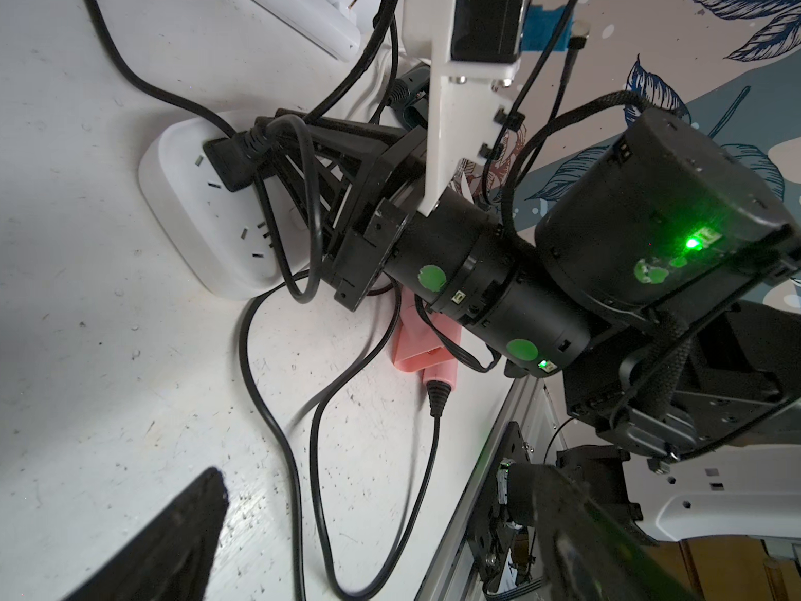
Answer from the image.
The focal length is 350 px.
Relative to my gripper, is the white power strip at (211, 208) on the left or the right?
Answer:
left
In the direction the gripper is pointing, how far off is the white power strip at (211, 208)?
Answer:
approx. 4.7 in
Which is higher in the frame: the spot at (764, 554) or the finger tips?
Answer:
the finger tips
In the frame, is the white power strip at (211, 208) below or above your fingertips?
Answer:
above
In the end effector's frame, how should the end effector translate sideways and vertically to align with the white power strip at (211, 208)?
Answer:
3.5 in left; 1.5 in up
